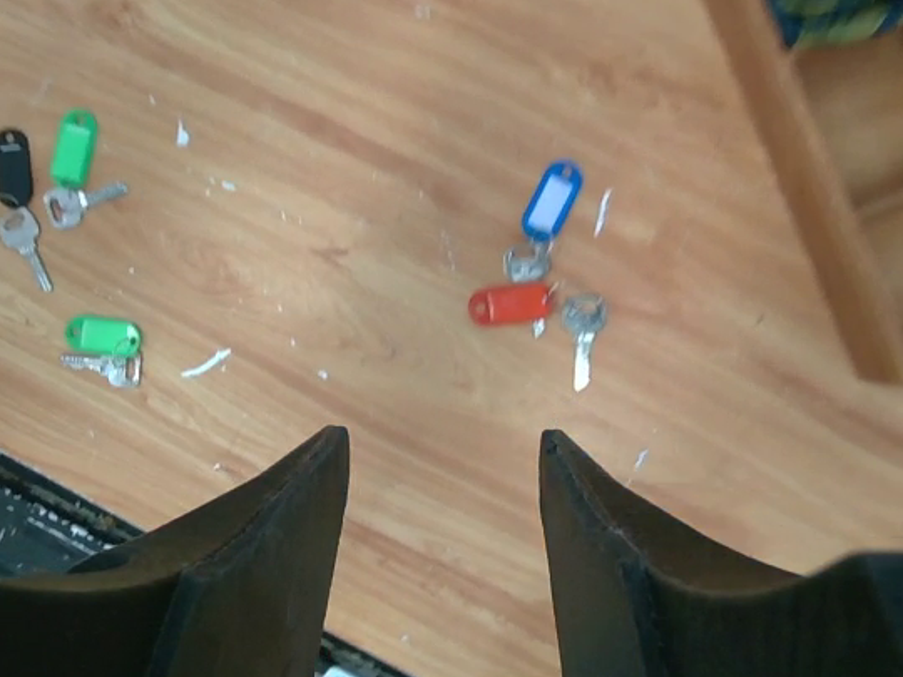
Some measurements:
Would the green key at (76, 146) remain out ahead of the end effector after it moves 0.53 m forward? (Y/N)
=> N
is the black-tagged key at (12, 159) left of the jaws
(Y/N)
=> Y
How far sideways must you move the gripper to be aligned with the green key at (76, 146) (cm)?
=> Left by 23.1 cm
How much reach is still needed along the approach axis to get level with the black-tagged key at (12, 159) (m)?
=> ~0.265 m
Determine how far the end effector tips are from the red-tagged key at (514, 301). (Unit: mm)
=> ~231 mm
